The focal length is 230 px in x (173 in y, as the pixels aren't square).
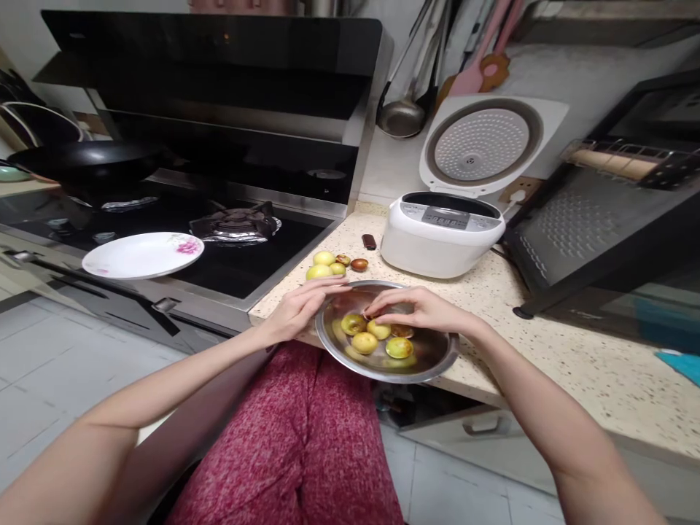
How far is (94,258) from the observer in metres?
0.40

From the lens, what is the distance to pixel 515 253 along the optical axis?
0.62 meters

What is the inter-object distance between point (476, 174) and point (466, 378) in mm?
571

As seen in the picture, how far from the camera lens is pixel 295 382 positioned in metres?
0.46

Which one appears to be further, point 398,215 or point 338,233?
point 338,233

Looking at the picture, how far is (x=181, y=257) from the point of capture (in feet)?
1.51

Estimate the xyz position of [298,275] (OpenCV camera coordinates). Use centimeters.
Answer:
(-10.7, 3.7, 46.5)

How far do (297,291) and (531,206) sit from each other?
681mm

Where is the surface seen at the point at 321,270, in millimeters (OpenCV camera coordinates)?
(-56, 21, 432)

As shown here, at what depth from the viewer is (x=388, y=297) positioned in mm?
326

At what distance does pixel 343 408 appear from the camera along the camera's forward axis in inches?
17.40

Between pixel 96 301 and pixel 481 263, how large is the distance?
1.62 meters

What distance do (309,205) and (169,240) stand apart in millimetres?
500

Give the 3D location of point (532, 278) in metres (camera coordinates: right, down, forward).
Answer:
(0.378, 0.045, 0.500)

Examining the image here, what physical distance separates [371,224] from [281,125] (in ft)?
1.56

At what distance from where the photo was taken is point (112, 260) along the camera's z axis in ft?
1.33

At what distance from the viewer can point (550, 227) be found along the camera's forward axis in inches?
20.55

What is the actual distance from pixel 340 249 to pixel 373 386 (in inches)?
25.51

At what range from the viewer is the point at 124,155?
0.61m
